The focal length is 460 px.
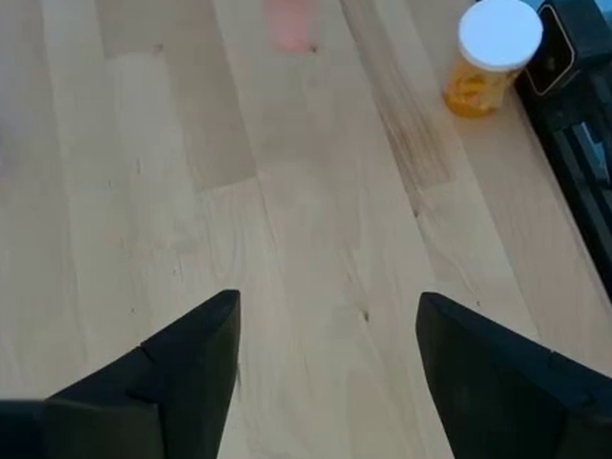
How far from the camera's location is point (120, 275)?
0.317 m

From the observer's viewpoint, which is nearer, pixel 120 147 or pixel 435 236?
pixel 435 236

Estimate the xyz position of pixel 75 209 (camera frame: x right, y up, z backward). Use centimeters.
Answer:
(-17.0, 1.5, -33.2)

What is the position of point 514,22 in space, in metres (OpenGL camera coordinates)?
(0.117, 0.117, -0.265)

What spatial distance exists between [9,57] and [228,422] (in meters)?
0.339

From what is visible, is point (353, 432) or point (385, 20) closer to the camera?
point (353, 432)

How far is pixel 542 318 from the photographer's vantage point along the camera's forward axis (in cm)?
28.9

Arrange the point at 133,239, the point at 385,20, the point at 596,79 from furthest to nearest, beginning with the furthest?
the point at 385,20
the point at 133,239
the point at 596,79

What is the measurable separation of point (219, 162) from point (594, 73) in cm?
24.2

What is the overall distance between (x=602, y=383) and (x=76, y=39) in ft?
1.379

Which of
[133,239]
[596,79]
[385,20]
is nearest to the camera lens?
[596,79]

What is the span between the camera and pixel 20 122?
0.355 m

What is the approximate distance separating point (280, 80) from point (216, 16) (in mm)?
80

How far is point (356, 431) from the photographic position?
0.280 meters

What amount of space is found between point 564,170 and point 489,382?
281 millimetres

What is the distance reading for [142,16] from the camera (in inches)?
14.58

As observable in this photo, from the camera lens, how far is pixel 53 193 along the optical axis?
1.105 feet

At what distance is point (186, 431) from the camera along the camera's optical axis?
0.069 m

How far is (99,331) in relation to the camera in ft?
1.011

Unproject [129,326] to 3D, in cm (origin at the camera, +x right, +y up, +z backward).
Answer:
(-12.0, -6.6, -30.7)

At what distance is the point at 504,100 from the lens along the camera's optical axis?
0.328m

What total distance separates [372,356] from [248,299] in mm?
88

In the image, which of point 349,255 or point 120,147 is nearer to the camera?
point 349,255
